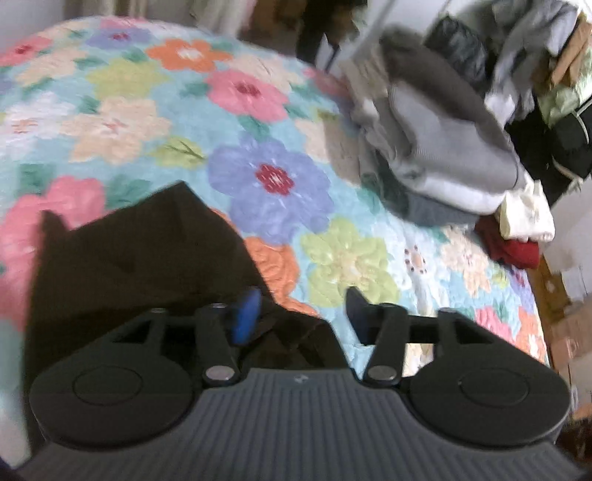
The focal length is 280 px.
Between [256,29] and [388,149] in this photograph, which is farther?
[256,29]

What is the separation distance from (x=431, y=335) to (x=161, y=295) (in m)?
0.175

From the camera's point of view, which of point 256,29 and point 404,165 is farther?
point 256,29

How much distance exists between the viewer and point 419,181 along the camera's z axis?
0.358m

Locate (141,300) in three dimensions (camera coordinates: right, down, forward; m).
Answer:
(-0.113, 0.051, 0.170)

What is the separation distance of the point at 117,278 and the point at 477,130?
561mm

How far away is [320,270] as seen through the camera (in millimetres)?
277

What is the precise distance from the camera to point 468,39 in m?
0.709

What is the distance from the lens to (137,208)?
0.211 meters

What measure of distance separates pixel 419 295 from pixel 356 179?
0.615ft

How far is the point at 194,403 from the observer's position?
0.051 m

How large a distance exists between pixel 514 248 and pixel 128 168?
637mm

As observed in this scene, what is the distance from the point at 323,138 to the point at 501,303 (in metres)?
0.427

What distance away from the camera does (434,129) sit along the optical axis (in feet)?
1.189

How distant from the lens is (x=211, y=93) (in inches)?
14.77

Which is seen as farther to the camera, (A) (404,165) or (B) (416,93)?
(B) (416,93)

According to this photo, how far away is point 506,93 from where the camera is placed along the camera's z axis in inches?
32.55

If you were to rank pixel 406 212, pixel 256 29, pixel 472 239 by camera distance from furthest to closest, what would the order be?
pixel 256 29 → pixel 472 239 → pixel 406 212

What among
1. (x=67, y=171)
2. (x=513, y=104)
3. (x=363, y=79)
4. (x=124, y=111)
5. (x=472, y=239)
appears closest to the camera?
(x=67, y=171)

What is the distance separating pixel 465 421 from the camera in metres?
0.040

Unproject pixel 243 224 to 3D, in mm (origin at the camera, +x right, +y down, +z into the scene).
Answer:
(-55, -6, 269)

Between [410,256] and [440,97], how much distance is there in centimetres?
31.5

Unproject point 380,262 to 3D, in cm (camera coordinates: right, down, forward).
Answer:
(9.7, 3.9, 32.0)
